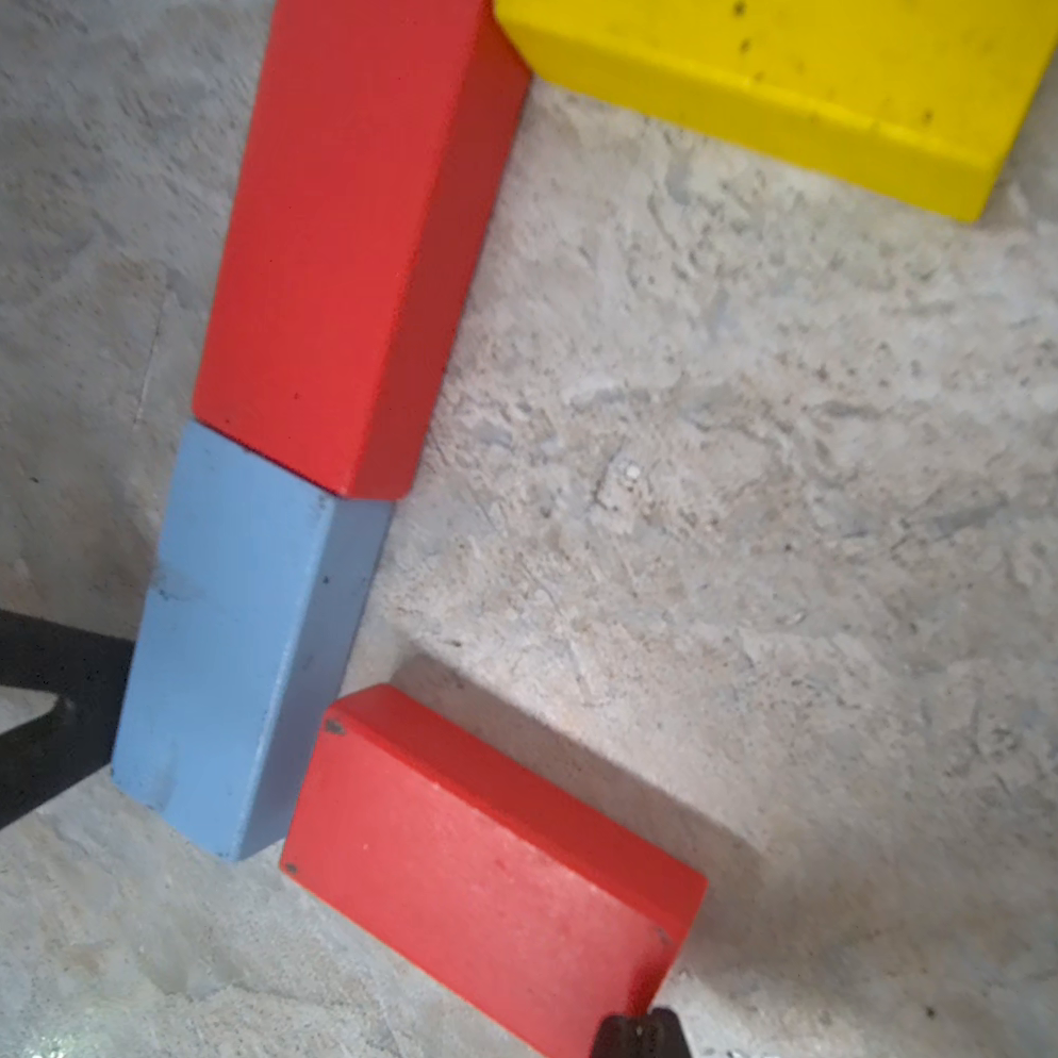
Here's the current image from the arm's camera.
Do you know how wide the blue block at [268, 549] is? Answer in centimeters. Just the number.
3.2

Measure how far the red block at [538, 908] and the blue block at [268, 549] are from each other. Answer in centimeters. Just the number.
6.2

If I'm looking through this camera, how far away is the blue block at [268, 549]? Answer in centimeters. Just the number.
10.5

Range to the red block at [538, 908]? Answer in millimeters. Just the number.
98

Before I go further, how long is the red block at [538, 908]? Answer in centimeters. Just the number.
5.8

